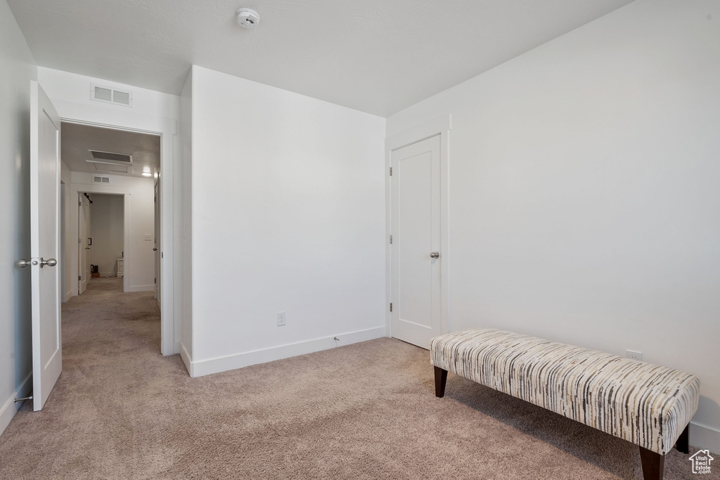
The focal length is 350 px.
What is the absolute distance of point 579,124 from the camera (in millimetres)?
2209

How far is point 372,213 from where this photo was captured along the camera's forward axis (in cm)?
371

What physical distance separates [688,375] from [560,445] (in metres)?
0.67

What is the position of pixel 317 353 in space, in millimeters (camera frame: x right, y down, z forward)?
(-388, 1032, 3221)

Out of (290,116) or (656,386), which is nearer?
(656,386)

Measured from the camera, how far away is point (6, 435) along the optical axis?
1809 mm

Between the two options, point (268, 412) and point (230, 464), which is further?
point (268, 412)

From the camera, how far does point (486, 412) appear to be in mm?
2109

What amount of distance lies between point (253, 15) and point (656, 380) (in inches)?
109

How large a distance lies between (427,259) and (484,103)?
1403 millimetres

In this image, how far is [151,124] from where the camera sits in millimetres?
3086

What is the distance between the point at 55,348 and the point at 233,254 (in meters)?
1.38

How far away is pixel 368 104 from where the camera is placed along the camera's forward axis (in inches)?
136

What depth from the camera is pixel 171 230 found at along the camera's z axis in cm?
319

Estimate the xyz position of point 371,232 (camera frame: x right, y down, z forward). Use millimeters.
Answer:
(122, -81, 3707)

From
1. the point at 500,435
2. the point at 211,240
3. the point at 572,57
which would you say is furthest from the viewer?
the point at 211,240

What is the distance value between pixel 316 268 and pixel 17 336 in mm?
2079

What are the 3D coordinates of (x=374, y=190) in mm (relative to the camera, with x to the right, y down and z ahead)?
(152, -520, 3730)

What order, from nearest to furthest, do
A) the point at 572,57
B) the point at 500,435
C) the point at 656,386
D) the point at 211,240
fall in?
the point at 656,386 < the point at 500,435 < the point at 572,57 < the point at 211,240

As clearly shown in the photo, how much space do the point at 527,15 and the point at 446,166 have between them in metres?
1.22

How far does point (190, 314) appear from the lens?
2.70 m

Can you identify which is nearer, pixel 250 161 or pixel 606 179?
pixel 606 179

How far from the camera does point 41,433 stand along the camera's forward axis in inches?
72.7
